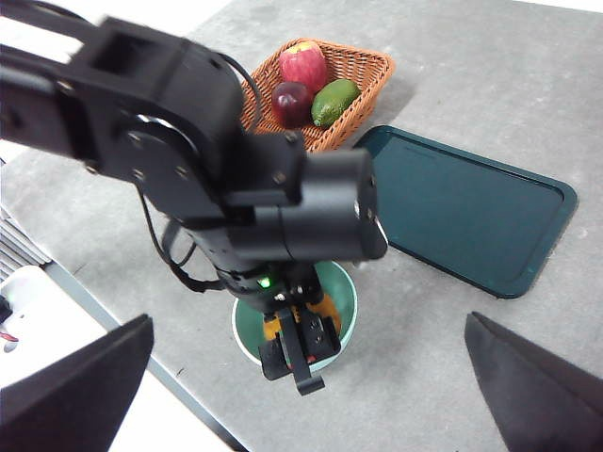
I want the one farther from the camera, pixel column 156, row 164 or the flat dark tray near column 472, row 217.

The flat dark tray near column 472, row 217 is further away.

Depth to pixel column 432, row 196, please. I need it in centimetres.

Estimated at 50 centimetres.

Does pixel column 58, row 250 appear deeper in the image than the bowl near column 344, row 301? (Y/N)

Y.

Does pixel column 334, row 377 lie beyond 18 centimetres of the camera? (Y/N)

Y.

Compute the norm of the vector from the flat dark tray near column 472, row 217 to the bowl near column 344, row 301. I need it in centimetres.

My estimate is 19 centimetres.

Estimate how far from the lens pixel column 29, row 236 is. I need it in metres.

Roughly 0.60 metres from the viewpoint.

